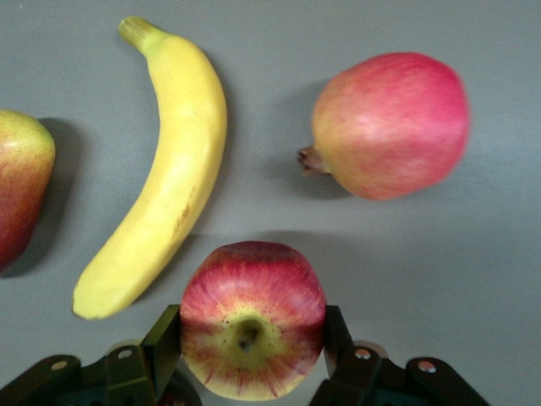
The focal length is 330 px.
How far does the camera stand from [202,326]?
135 mm

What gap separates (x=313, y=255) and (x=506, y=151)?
0.465ft

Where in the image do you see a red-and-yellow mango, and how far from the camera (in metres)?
(21,189), 0.189 metres

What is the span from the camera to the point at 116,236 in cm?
19.2

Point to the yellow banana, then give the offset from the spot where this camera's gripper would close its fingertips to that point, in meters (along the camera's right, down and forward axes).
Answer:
(165, 178), offset (-0.050, -0.078, 0.019)

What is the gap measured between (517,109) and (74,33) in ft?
0.955

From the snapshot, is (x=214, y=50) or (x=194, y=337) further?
(x=214, y=50)

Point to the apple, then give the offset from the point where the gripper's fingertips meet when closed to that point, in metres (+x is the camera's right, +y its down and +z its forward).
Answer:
[254,317], offset (0.003, -0.017, -0.031)

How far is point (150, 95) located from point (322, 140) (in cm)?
12.5

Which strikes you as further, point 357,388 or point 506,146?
point 506,146

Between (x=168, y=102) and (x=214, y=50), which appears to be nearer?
(x=168, y=102)

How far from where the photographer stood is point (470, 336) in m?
0.222

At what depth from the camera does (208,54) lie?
21.2 centimetres

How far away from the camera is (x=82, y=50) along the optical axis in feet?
0.705

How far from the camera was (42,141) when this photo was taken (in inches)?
7.52

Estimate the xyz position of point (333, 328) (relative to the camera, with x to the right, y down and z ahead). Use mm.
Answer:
(25, 50, 134)

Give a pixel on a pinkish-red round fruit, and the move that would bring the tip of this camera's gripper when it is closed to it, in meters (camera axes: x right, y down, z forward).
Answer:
(389, 123), offset (0.061, -0.098, -0.023)

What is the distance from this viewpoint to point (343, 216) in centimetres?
21.8

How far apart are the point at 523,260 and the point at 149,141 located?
262 millimetres

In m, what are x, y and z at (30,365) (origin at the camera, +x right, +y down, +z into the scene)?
(-0.178, 0.117, 0.238)

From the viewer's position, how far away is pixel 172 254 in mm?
204
